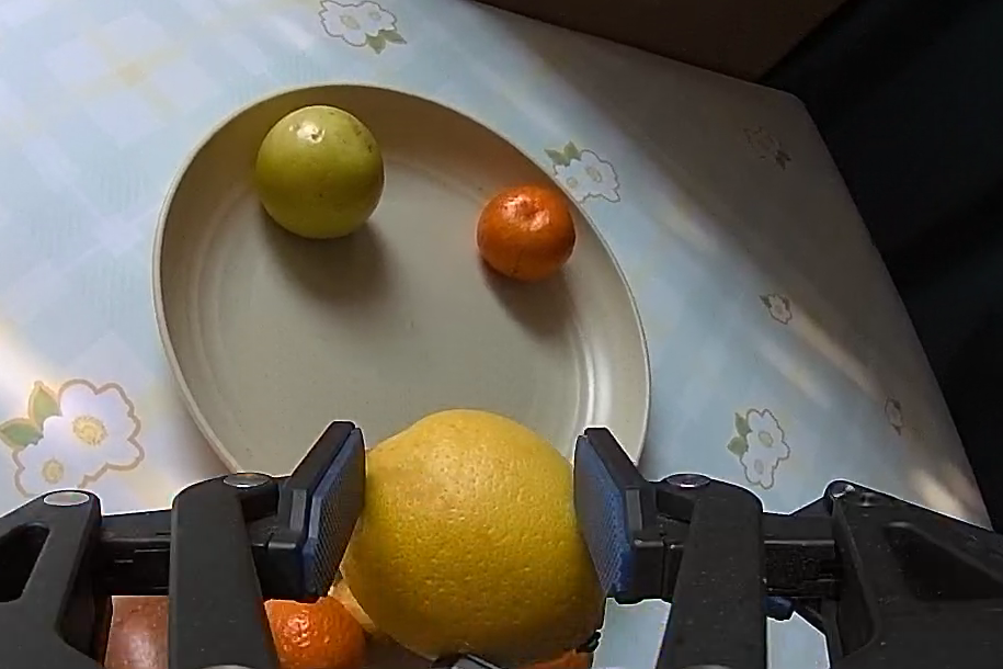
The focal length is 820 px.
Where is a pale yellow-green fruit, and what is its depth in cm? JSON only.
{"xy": [320, 165], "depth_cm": 27.5}
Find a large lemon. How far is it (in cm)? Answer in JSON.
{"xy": [467, 551], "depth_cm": 13.9}
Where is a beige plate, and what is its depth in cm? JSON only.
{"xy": [382, 328], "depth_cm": 29.7}
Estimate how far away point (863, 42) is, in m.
0.58
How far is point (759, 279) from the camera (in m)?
0.46
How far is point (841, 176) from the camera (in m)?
0.61
